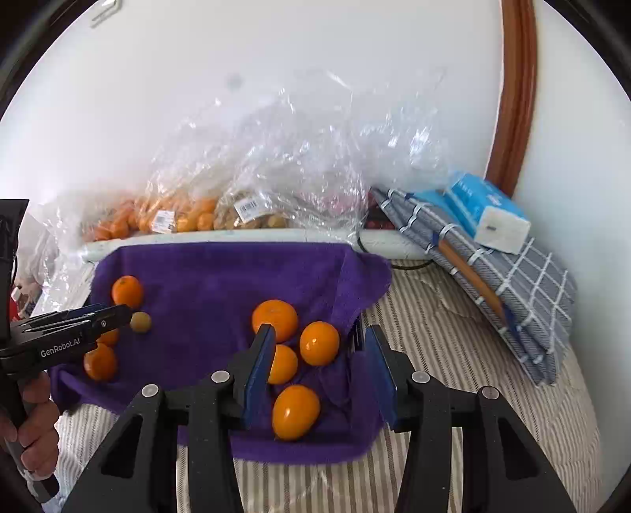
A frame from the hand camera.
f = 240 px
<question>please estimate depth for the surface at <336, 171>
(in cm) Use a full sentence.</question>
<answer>The camera sees the surface at <336, 171> at a depth of 27.2cm.</answer>
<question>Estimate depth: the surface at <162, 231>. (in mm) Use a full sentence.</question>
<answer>The distance between the lens and the surface at <162, 231> is 322mm.</answer>
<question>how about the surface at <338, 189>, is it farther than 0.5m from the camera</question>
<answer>nope</answer>
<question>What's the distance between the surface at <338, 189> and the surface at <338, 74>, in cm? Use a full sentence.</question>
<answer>A string stretched from the surface at <338, 189> to the surface at <338, 74> would measure 21.1cm.</answer>
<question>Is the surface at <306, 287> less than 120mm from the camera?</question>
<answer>nope</answer>
